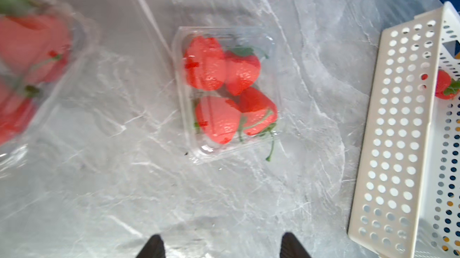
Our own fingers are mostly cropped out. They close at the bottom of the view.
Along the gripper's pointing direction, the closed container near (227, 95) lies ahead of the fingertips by 12.6 cm.
